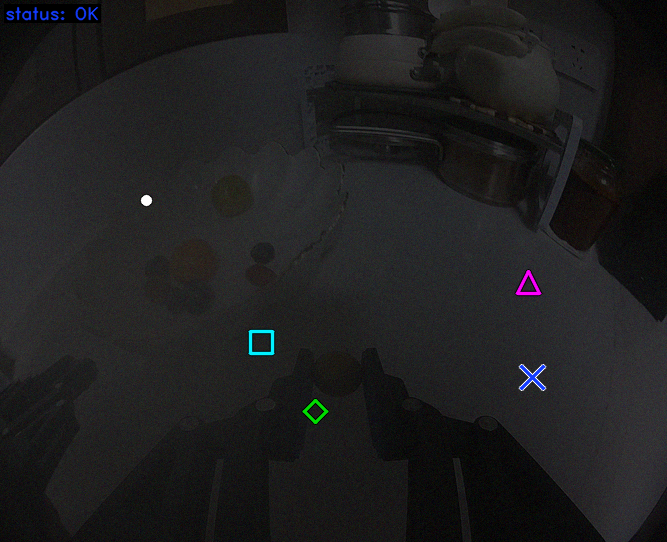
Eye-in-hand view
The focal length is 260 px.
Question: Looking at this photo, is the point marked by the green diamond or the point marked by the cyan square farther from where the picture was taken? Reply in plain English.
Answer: Between the point marked by the cyan square and the point marked by the green diamond, the one that lies farther from the camera is the point marked by the cyan square.

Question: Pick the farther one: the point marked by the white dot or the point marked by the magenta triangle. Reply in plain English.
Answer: Ranking the point marked by the white dot and the point marked by the magenta triangle by depth, the farther comes out as the point marked by the white dot.

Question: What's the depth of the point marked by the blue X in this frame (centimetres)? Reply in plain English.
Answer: The z-distance from the camera to the point marked by the blue X is 14.7 cm.

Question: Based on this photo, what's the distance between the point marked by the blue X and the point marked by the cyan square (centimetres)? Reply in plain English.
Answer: A string stretched from the point marked by the blue X to the point marked by the cyan square would measure 21.4 cm.

